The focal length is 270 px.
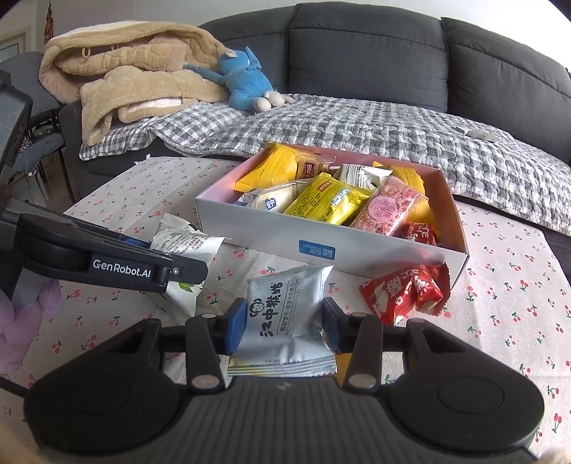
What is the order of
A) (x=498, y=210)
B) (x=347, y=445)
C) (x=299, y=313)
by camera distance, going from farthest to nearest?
(x=498, y=210)
(x=299, y=313)
(x=347, y=445)

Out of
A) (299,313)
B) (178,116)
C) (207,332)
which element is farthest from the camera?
(178,116)

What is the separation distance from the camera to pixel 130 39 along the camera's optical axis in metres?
0.608

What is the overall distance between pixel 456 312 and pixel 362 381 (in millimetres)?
183

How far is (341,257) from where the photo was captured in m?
0.220

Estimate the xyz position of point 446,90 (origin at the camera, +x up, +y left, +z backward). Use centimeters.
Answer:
(51.7, -55.5, -66.7)

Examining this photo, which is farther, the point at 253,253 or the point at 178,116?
the point at 178,116

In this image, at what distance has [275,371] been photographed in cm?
11.3

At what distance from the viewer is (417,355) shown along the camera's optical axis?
0.212 feet

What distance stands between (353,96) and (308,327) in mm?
837

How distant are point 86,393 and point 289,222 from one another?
19.4 centimetres

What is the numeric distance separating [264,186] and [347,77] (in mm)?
675

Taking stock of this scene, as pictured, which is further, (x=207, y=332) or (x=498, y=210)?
(x=498, y=210)

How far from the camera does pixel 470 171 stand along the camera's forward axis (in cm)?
32.0

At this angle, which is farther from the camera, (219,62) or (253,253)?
(219,62)

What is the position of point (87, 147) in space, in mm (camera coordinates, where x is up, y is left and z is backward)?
(316, 651, -665)

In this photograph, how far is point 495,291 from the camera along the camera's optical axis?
19.6 cm

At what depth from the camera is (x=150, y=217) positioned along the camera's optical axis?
12.89 inches

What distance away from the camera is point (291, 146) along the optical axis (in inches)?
14.96

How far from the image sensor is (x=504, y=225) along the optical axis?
286 millimetres

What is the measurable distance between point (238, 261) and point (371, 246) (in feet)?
0.400

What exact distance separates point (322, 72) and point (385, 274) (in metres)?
0.808

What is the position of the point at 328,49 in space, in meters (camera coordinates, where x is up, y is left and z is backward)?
(0.663, -0.154, -0.724)
